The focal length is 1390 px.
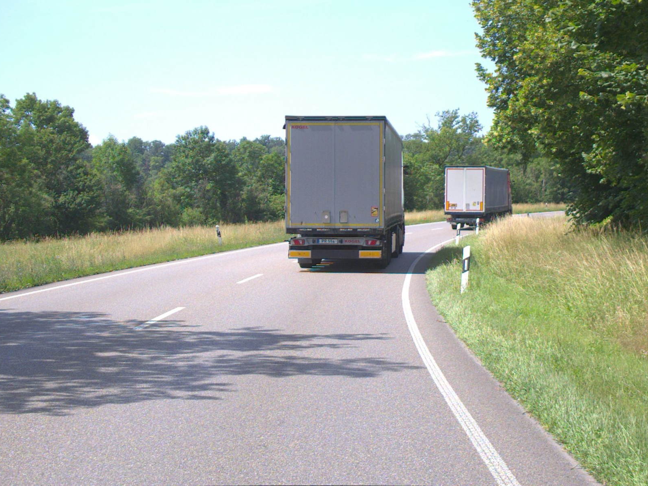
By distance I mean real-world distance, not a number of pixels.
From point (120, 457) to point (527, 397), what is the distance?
4.06 metres

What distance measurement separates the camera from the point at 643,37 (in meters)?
12.9

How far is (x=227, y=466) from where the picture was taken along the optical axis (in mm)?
8453

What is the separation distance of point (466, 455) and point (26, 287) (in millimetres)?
19934

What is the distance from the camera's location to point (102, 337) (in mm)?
16874

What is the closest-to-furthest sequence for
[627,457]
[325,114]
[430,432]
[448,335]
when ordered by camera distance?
[627,457] → [430,432] → [448,335] → [325,114]

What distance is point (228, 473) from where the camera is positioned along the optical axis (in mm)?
8180

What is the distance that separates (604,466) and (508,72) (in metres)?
24.6

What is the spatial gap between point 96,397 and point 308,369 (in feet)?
9.24

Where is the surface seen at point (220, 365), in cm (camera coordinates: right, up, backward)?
(-104, -122, -1394)

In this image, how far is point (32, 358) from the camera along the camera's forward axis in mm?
14551

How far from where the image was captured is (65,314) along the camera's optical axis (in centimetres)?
2066

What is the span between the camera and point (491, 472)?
27.5ft

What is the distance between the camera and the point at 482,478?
816 centimetres

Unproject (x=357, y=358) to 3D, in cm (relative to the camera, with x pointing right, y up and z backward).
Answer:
(36, -123, -1484)

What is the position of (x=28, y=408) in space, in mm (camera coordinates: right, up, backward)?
(-2316, -1286, -10856)

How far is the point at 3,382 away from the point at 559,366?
4.97 metres

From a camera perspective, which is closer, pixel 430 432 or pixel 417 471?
pixel 417 471

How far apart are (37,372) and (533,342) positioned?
17.6ft

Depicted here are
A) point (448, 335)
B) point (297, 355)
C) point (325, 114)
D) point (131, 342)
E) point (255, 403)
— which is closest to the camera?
point (255, 403)

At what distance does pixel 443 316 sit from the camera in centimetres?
2087

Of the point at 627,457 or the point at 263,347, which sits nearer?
the point at 627,457

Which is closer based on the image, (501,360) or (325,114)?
(501,360)
